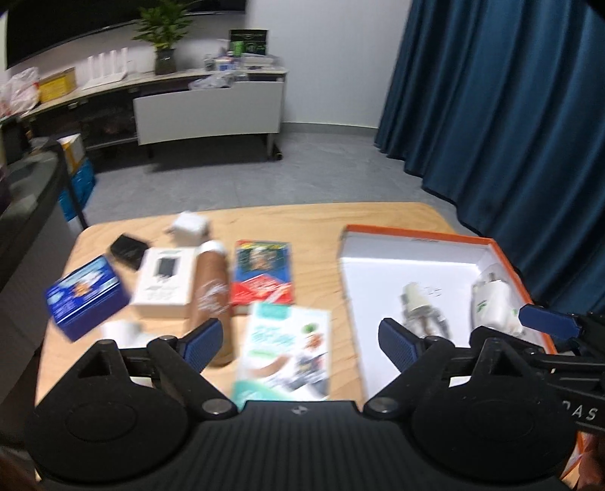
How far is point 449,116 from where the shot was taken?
1137 millimetres

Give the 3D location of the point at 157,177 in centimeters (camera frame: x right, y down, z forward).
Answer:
(-66.9, -37.5, 114.3)

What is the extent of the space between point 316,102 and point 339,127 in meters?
0.247

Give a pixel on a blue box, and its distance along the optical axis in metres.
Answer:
[85, 297], 0.213 metres

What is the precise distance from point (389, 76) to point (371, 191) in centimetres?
92.4

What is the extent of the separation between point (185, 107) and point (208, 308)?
3.379ft

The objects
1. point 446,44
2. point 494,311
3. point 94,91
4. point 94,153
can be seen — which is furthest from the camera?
point 94,153

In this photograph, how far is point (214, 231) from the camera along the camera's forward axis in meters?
0.358

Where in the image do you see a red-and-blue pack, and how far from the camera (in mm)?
(263, 276), 281 mm

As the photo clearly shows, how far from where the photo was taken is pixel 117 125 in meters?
1.017

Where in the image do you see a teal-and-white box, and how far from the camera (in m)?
[284, 355], 0.209 m

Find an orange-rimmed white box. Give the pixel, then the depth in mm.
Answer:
[416, 236], 331 mm

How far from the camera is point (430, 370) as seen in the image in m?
0.074

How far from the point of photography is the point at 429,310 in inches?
10.24

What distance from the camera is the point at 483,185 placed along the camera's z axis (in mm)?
1037

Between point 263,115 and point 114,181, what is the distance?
2.518ft

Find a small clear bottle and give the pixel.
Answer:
(422, 312)

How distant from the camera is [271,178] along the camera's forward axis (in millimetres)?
1228

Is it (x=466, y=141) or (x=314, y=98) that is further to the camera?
(x=314, y=98)

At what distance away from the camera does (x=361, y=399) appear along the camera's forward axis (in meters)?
0.225

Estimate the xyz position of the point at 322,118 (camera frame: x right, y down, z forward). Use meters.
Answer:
(0.128, -0.904, 1.661)

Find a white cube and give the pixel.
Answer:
(189,227)

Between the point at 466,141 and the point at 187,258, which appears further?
the point at 466,141
